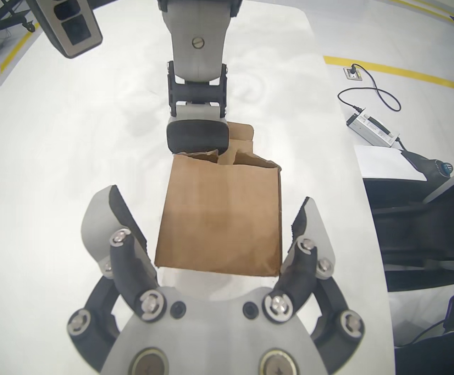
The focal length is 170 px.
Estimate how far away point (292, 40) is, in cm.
32.8
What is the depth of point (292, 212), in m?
0.20
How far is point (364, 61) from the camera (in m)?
1.22
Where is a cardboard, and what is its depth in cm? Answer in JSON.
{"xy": [221, 220], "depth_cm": 10.7}
